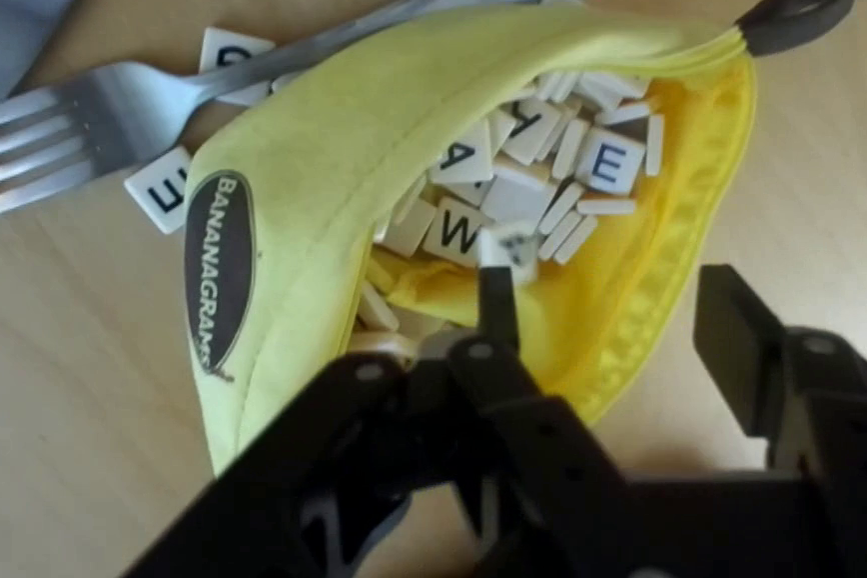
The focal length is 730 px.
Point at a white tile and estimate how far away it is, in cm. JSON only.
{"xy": [608, 161], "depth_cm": 22.7}
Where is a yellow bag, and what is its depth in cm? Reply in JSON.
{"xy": [311, 164], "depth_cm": 18.2}
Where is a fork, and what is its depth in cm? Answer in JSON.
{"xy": [116, 111], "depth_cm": 19.3}
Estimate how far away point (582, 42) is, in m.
0.184
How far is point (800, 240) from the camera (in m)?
0.288
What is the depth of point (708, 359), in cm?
16.5
